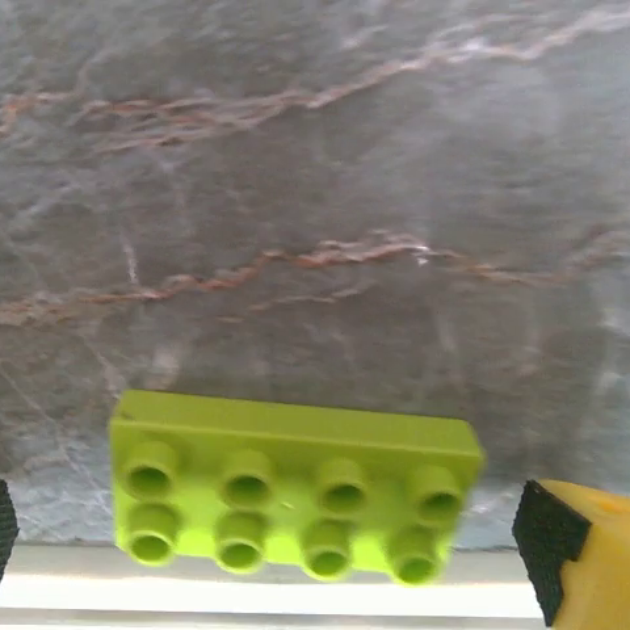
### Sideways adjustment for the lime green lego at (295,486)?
Right: 0.2 in

